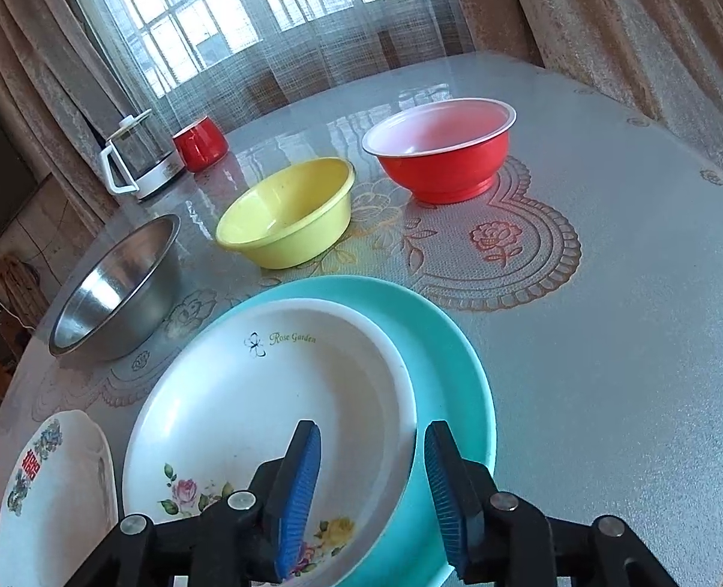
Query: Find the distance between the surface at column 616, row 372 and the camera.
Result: roughly 13.2 cm
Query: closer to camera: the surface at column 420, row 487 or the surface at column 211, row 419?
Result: the surface at column 420, row 487
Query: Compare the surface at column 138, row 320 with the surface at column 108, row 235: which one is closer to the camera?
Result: the surface at column 138, row 320
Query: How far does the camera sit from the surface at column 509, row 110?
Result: roughly 22.8 cm
